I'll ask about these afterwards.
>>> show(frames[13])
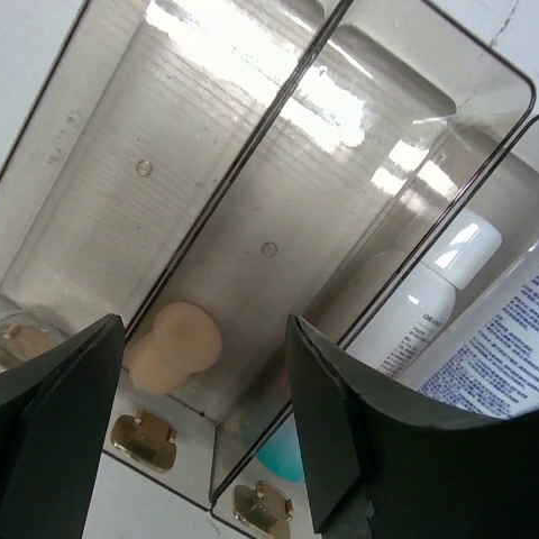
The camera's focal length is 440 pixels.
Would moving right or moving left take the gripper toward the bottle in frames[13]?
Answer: right
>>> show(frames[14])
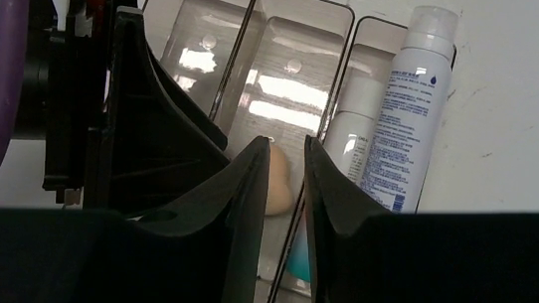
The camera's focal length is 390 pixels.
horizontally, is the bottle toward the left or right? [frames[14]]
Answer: right
